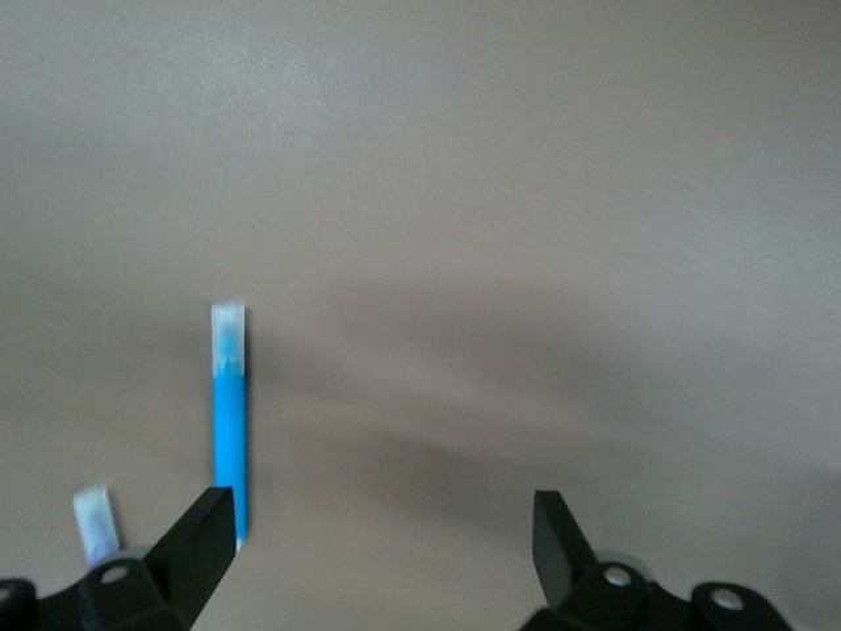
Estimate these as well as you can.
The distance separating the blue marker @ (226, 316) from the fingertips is 0.135 m.
